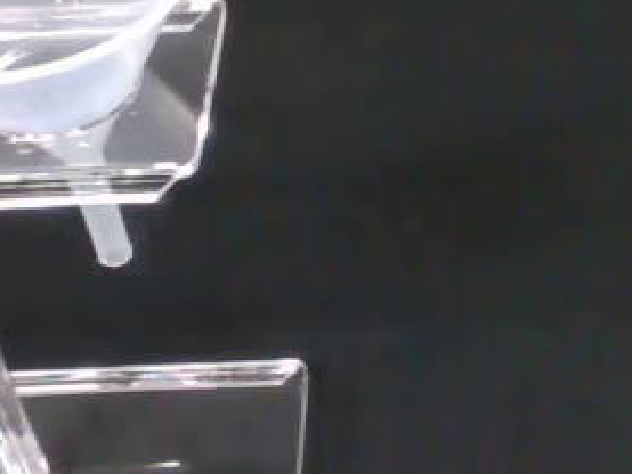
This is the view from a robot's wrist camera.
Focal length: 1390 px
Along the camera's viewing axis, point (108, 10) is 14.7 inches out.
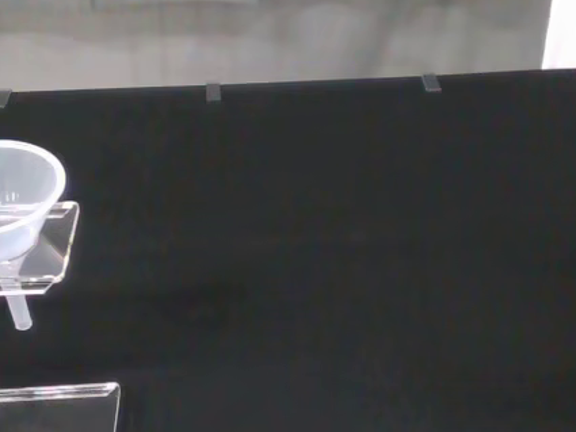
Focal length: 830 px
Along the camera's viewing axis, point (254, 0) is 50.8 inches out.
